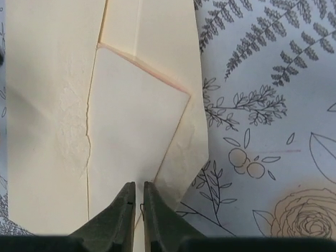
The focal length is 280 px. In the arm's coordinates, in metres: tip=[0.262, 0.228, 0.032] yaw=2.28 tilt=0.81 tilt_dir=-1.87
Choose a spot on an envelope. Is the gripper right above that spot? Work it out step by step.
Envelope: at (48, 70)
Where the gripper would land: (142, 186)
Error right in the image: about -0.079 m
Error up in the image: about 0.064 m
Image right, in the arm's axes = (cos(yaw), sin(yaw)) = (cos(2.28), sin(2.28)) = (-0.651, 0.759)
Image up, in the arm's axes = (-sin(yaw), cos(yaw)) = (-0.759, -0.651)
Move = error right * image right + error up * image up = -0.079 * (-0.651, 0.759) + 0.064 * (-0.759, -0.651) = (0.003, -0.102) m
Goal = tip + move = (0.262, 0.228) + (0.003, -0.102) = (0.265, 0.126) m
Length of the move = sqrt(0.003^2 + (-0.102)^2) = 0.102 m
Lined up (within 0.02 m)? 0.102 >= 0.02, so no
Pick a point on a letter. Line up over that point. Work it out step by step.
Letter: at (151, 70)
Where the gripper would land: (142, 186)
Error right in the image: about -0.001 m
Error up in the image: about 0.060 m
Image right, in the arm's axes = (cos(yaw), sin(yaw)) = (cos(2.28), sin(2.28)) = (-0.651, 0.759)
Image up, in the arm's axes = (-sin(yaw), cos(yaw)) = (-0.759, -0.651)
Move = error right * image right + error up * image up = -0.001 * (-0.651, 0.759) + 0.060 * (-0.759, -0.651) = (-0.045, -0.040) m
Goal = tip + move = (0.262, 0.228) + (-0.045, -0.040) = (0.217, 0.188) m
Length of the move = sqrt((-0.045)^2 + (-0.040)^2) = 0.060 m
Lined up to begin with (within 0.02 m)? 0.060 >= 0.02, so no
